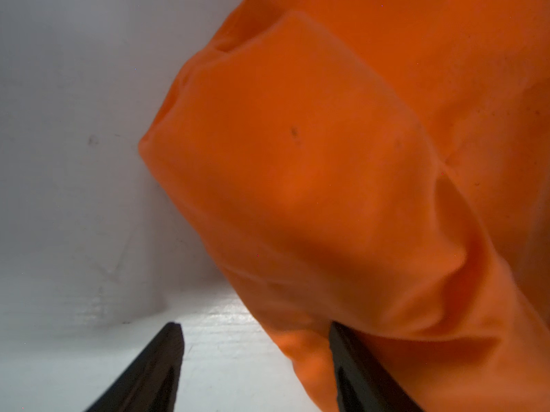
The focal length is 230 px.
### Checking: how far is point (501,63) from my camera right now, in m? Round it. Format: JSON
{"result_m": 0.11}

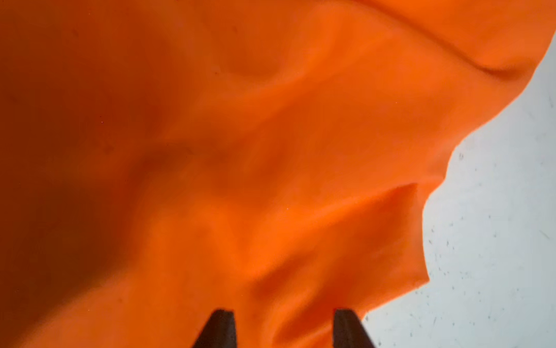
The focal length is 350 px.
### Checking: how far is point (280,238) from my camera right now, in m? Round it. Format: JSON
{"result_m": 0.16}

